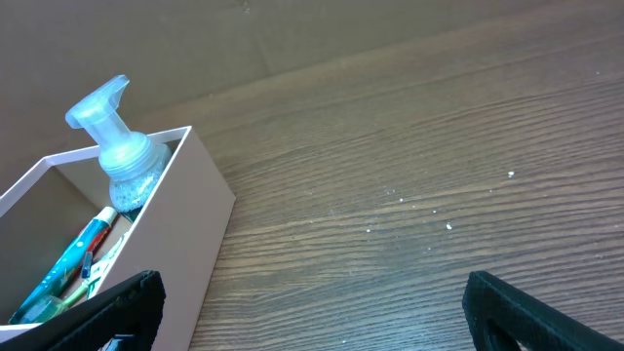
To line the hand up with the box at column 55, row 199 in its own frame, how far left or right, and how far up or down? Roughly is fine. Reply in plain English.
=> To center the box at column 55, row 199 on the tool axis, the gripper moves 0.28 m left and 0.10 m down.
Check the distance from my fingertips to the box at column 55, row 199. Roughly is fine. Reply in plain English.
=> Measured from the fingertips, the box is 0.37 m away.
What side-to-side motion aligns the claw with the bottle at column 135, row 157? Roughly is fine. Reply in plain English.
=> With respect to the gripper tips, the lateral displacement of the bottle at column 135, row 157 is 0.14 m left.
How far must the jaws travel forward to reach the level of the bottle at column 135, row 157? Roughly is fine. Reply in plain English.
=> The gripper's remaining advance to be level with the bottle at column 135, row 157 is 0.17 m.
